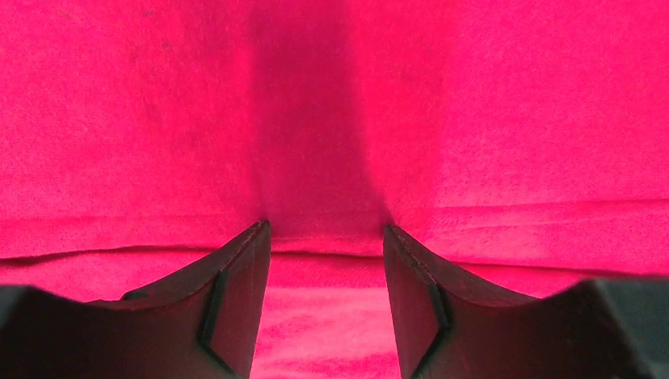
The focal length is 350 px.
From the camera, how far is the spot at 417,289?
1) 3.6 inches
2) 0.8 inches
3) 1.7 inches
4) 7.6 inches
1
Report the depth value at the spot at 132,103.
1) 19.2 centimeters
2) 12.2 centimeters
2
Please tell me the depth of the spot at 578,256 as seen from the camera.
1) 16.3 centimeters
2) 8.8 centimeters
1
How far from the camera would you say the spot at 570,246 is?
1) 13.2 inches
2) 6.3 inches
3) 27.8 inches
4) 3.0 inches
2
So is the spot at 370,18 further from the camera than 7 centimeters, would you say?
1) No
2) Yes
2
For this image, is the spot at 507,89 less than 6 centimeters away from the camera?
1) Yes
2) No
2
